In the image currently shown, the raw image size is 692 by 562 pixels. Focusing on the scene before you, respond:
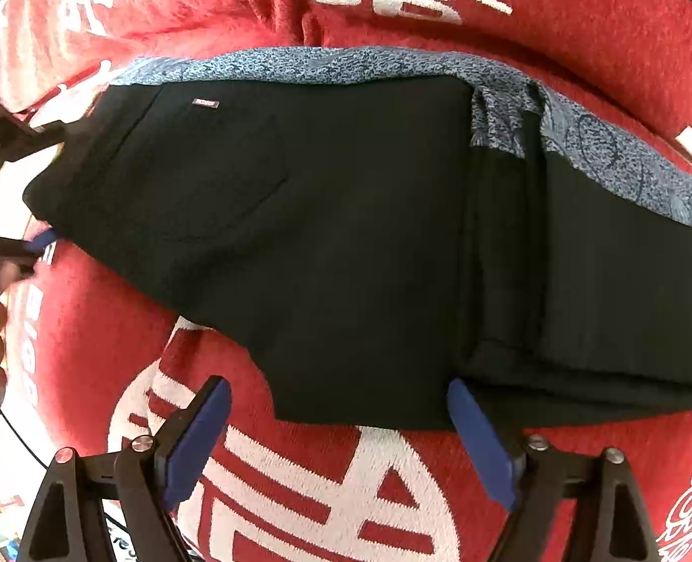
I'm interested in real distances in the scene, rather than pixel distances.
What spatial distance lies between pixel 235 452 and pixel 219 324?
0.070 metres

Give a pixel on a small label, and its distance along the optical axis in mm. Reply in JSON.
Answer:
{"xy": [206, 103], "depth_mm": 165}

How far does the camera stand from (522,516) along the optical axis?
0.135ft

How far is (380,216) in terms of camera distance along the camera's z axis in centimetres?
13.0

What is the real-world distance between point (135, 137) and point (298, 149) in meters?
0.130

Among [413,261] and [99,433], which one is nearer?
[413,261]

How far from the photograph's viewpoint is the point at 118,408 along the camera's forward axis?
159 millimetres

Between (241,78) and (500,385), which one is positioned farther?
(241,78)

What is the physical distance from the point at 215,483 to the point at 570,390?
0.612 feet

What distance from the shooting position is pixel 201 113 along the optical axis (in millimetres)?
163

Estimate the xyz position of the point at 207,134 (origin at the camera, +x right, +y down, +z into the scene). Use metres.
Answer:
(-0.085, -0.091, 0.161)

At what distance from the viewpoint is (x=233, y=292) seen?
14.5 cm

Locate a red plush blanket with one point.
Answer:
[571,46]

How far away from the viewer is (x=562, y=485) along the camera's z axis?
0.151 feet

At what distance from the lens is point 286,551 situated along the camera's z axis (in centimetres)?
12.0

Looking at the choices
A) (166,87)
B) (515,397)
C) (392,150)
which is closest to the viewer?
(515,397)

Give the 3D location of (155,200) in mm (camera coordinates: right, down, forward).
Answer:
(-115, -51, 157)

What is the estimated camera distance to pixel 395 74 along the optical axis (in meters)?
0.143

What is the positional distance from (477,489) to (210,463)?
0.143 m
